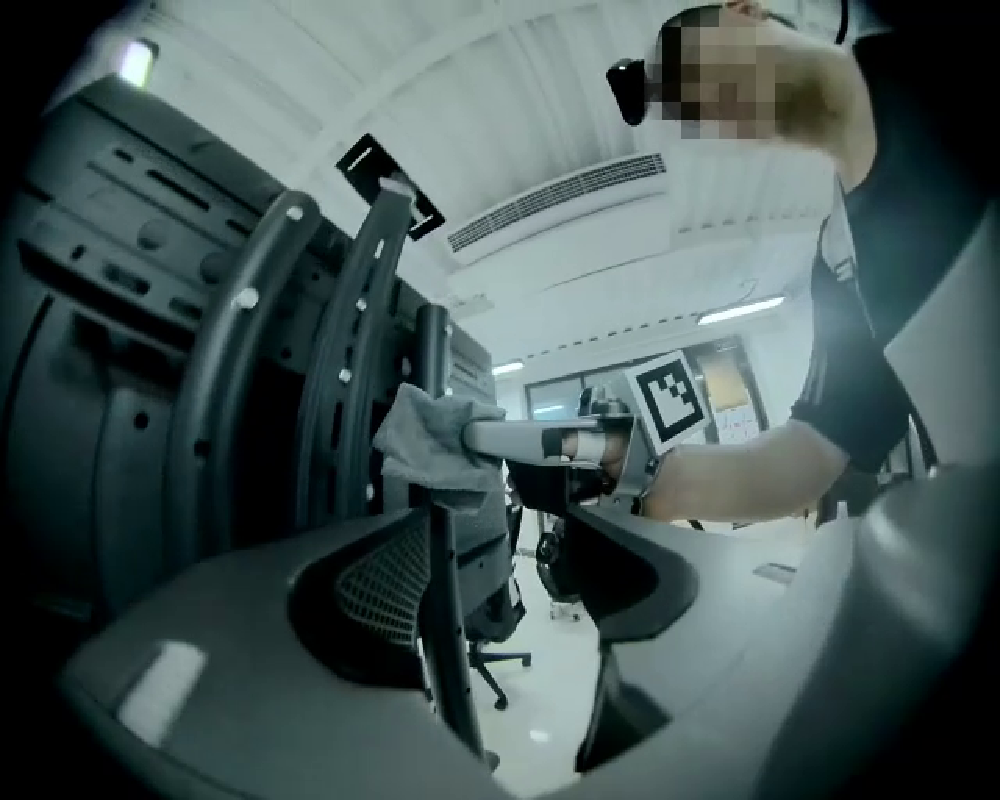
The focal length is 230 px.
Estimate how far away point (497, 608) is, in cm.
93.3
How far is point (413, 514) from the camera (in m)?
0.082
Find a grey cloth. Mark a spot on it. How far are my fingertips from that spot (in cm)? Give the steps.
Where the fingertips would meet: pixel (515, 504), depth ≈ 11.0 cm
Grey cloth: pixel (417, 438), depth ≈ 18.6 cm
Ahead = object depth − fingertip depth = 18.6 − 11.0 = 7.6 cm
Right of the fingertips ≈ -7.4 cm
Down from the fingertips ≈ -1.9 cm
Total distance = √(ahead² + right² + down²) = √(7.6² + (-7.4)² + (-1.9)²) = 10.8 cm
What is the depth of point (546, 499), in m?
0.202
